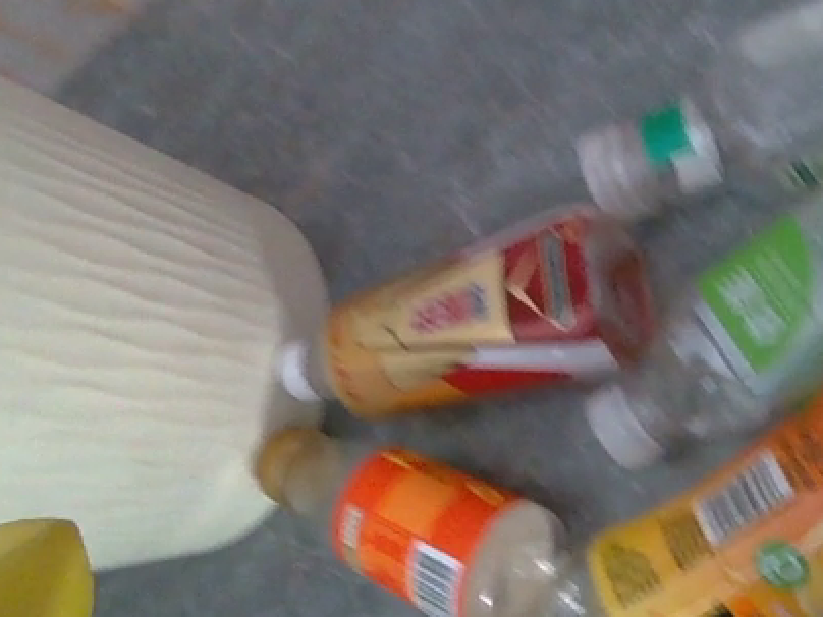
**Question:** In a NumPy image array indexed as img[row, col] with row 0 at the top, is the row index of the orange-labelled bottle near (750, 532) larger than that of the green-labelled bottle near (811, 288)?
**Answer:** yes

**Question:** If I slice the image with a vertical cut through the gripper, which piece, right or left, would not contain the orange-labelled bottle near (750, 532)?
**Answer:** left

